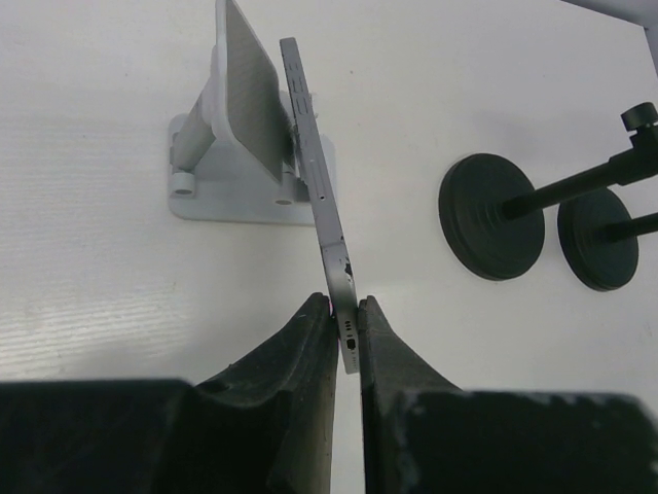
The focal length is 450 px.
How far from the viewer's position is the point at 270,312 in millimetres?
284

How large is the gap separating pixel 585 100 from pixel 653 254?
195 mm

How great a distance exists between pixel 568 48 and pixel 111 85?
0.483m

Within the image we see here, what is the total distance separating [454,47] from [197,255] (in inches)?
12.14

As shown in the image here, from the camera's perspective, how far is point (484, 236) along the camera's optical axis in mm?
357

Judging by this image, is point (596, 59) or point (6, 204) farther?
point (596, 59)

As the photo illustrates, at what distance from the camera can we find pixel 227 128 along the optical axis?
0.170 m

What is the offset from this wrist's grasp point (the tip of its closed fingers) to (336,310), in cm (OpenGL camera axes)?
(-0.4, 0.0, 2.2)

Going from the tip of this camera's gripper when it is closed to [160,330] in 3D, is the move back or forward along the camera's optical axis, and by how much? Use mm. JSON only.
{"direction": "forward", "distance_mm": 107}

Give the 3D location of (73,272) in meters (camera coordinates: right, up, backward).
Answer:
(-0.135, -0.013, -0.245)

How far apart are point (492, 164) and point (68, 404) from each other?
389 mm

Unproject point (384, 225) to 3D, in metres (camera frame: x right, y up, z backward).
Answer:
(0.042, 0.016, -0.335)

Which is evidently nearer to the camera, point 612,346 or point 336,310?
point 336,310

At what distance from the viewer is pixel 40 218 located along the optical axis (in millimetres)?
244

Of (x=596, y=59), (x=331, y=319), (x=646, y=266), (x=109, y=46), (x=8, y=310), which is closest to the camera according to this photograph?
(x=331, y=319)

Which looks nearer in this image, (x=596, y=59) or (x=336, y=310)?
(x=336, y=310)

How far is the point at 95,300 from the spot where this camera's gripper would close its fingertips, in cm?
16.3

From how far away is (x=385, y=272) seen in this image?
32.7cm

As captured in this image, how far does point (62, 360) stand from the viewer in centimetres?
23.4

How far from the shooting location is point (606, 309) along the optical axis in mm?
428

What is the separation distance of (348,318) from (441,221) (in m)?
0.250

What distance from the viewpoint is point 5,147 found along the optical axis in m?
0.245

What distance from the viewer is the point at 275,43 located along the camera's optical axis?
32.9 cm

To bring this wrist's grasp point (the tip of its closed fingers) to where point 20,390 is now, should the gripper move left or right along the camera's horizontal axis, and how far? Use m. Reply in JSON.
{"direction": "left", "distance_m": 0.030}

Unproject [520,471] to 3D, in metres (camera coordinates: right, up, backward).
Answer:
(0.013, -0.015, -0.028)

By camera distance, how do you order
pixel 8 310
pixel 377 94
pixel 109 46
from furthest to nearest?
pixel 377 94, pixel 109 46, pixel 8 310

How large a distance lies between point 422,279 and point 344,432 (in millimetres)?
303
